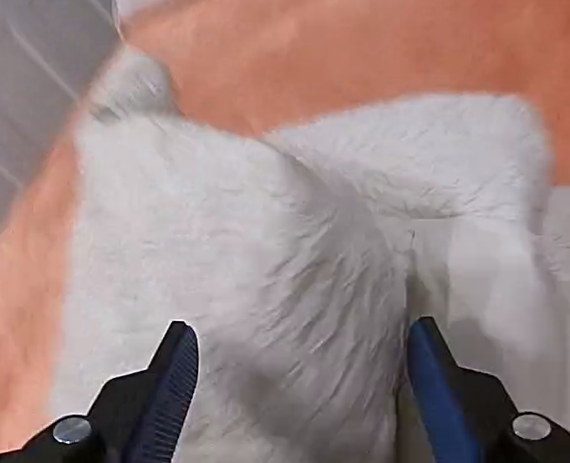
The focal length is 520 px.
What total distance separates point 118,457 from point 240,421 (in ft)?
0.224

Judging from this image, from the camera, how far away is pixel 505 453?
74 millimetres

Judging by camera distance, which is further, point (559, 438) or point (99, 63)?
point (99, 63)

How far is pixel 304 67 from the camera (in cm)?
55.6

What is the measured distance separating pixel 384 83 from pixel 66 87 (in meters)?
1.464

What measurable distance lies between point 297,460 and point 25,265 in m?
0.647

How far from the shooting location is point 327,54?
21.52 inches

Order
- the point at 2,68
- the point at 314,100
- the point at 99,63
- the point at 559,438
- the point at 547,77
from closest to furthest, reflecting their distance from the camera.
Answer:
the point at 559,438 → the point at 547,77 → the point at 314,100 → the point at 2,68 → the point at 99,63

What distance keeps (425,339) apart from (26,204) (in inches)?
33.18

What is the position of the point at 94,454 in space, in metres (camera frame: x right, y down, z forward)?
(-0.032, 0.038, 0.077)

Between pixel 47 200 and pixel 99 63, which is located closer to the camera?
pixel 47 200

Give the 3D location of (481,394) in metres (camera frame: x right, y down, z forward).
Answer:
(0.036, 0.031, 0.088)

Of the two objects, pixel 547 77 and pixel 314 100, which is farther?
pixel 314 100

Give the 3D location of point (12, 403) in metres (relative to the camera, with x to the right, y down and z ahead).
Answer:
(-0.299, 0.193, 0.488)

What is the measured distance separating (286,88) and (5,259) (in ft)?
1.682

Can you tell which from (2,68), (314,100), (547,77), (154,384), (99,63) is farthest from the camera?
(99,63)

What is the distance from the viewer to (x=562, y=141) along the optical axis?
12.04 inches

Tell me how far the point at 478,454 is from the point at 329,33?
22.34 inches

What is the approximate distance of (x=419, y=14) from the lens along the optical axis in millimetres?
494

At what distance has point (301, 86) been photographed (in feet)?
1.752

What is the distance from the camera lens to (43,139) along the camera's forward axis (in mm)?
1510

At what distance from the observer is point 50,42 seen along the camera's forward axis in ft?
5.095

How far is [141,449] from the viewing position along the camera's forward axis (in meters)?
0.082
